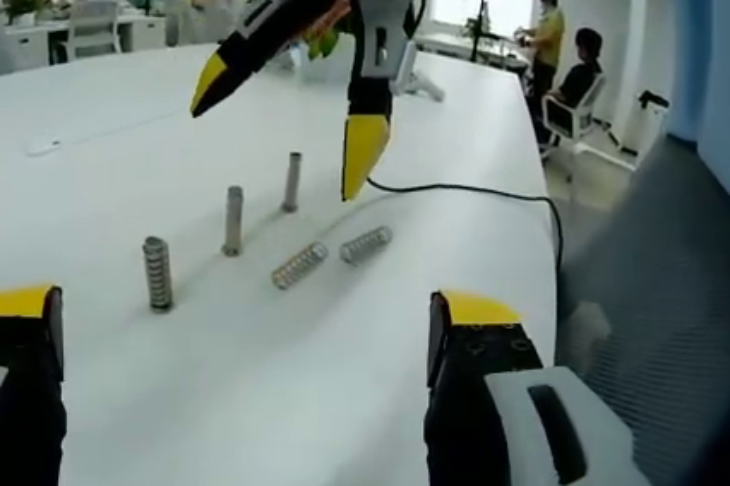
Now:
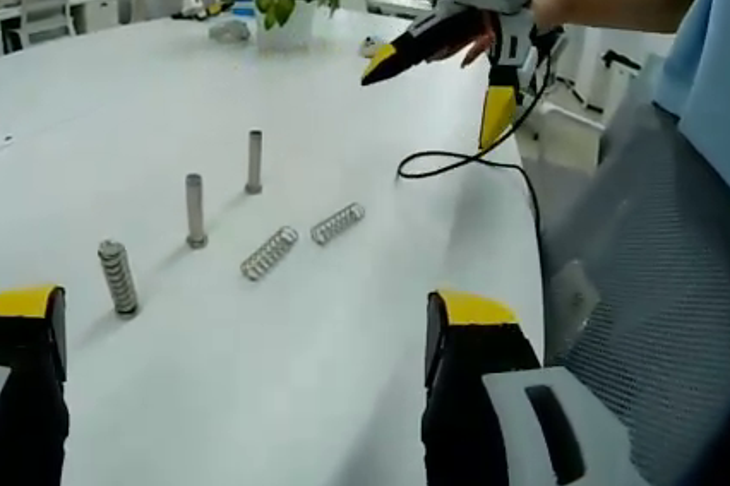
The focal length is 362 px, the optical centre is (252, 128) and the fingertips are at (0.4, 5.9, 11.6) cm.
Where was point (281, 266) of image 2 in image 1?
[309, 278]
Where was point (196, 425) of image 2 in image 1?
[216, 416]
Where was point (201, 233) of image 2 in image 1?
[237, 242]
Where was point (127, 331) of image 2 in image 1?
[161, 324]
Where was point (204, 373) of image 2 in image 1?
[229, 369]
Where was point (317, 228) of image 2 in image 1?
[346, 247]
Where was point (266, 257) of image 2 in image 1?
[296, 268]
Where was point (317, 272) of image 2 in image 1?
[343, 288]
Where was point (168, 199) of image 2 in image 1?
[208, 208]
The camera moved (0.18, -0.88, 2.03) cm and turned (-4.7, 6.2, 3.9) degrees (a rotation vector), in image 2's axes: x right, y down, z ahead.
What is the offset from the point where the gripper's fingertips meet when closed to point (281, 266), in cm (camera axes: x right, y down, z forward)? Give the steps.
In image 1: (309, 278)
Lens distortion: too large to triangulate
Depth: about 24.3 cm
Right of the camera: about 2.0 cm
Down from the camera: about 9.8 cm
Offset = (right, down, depth) - fingertips = (2.0, 9.8, 24.3) - (0.4, 5.9, 11.6) = (1.6, 3.9, 12.7) cm
If I closed now, would that point be between the fingertips? no
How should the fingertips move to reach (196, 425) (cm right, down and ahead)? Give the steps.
In image 1: (216, 416)
Lens distortion: too large to triangulate
Depth: about 13.3 cm
Right of the camera: about -2.8 cm
Down from the camera: about 14.7 cm
Offset = (right, down, depth) - fingertips = (-2.8, 14.7, 13.3) - (0.4, 5.9, 11.6) = (-3.2, 8.8, 1.7) cm
If I closed now, would that point be between the fingertips? no
